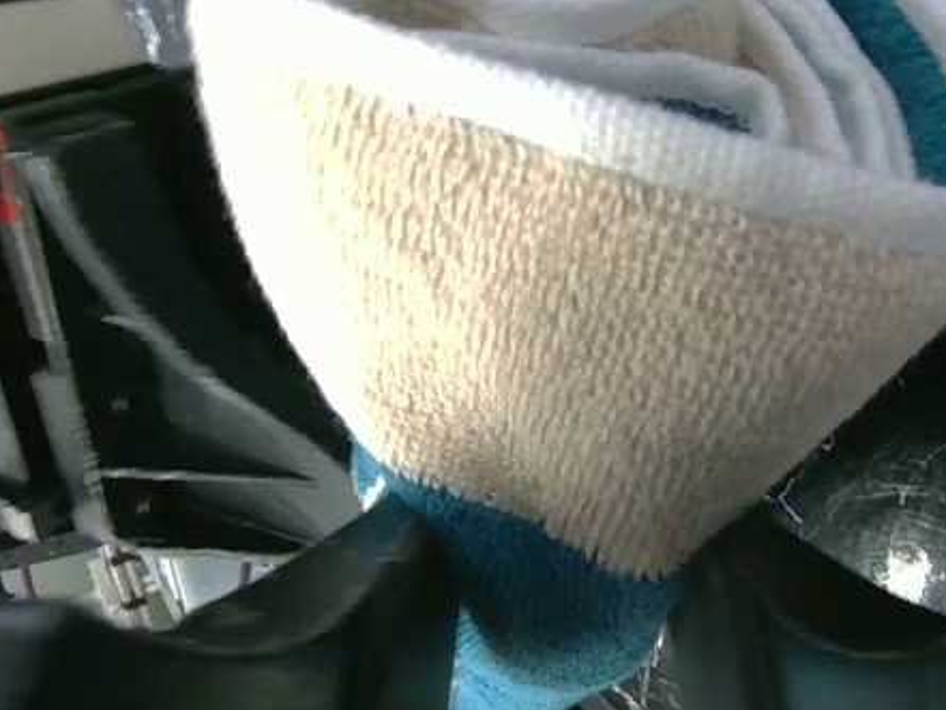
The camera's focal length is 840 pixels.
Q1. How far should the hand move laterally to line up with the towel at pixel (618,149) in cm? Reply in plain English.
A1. Measured left/right from the fingertips, the towel sits 0.6 cm right.

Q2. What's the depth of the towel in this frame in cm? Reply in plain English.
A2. As far as I can tell, the towel is 7.3 cm from the camera.

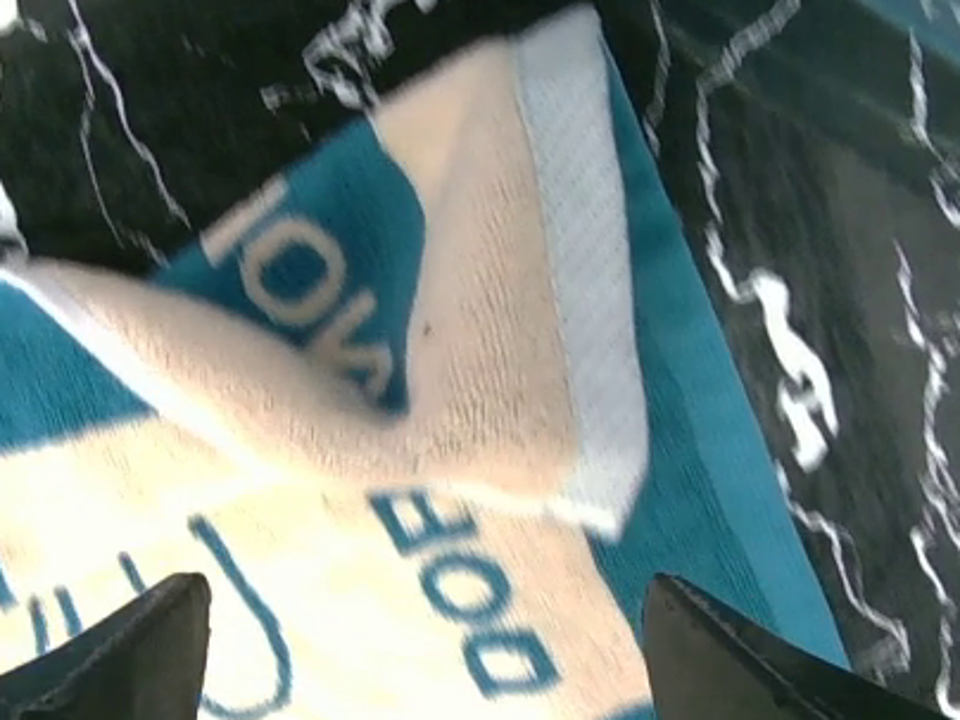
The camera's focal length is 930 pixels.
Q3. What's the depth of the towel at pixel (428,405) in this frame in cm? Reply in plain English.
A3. As far as I can tell, the towel is 21.2 cm from the camera.

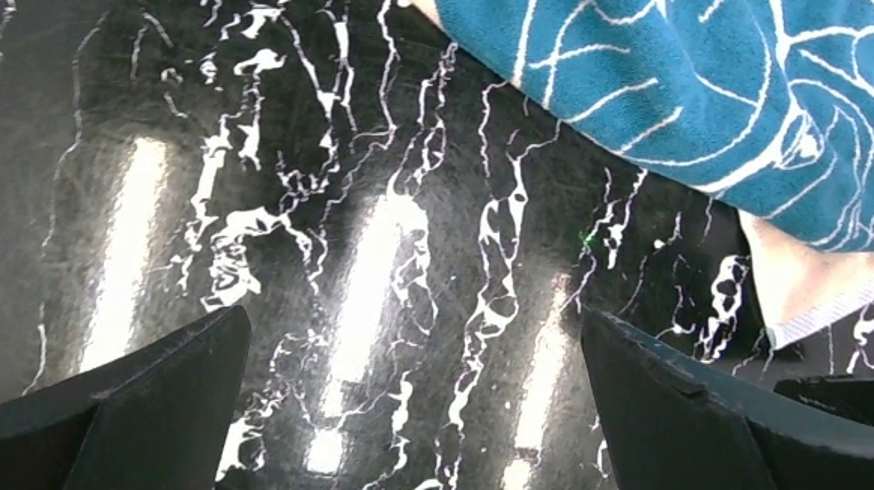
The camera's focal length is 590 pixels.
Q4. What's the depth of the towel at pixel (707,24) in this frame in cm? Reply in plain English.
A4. As far as I can tell, the towel at pixel (707,24) is 31.6 cm from the camera.

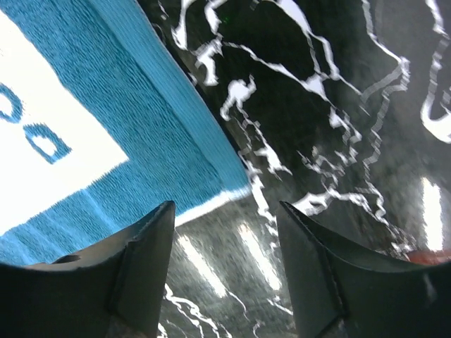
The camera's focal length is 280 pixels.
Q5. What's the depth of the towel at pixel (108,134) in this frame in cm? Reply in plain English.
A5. As far as I can tell, the towel is 14.8 cm from the camera.

